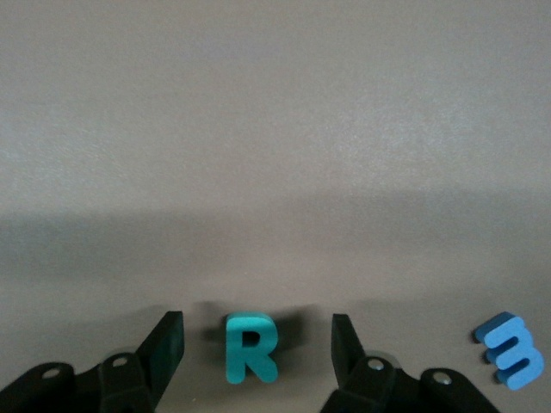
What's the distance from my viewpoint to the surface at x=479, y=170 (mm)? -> 175 mm
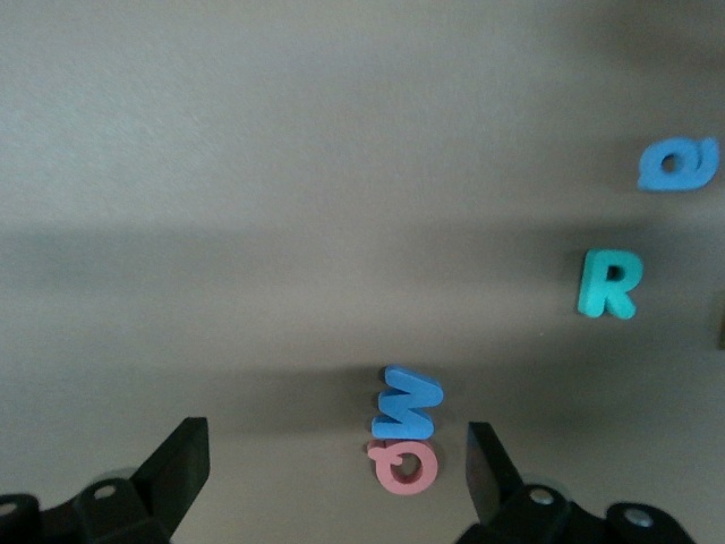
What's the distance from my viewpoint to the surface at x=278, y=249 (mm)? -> 214 mm
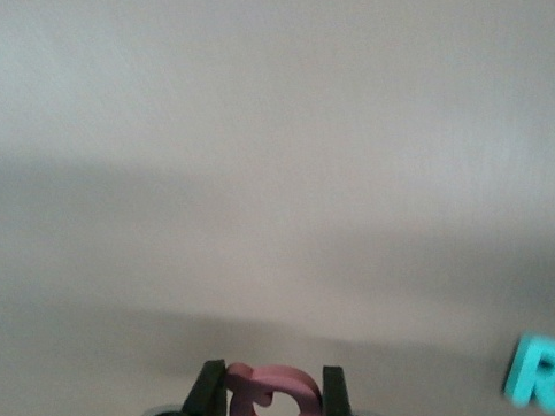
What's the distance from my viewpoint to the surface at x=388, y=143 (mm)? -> 208 mm
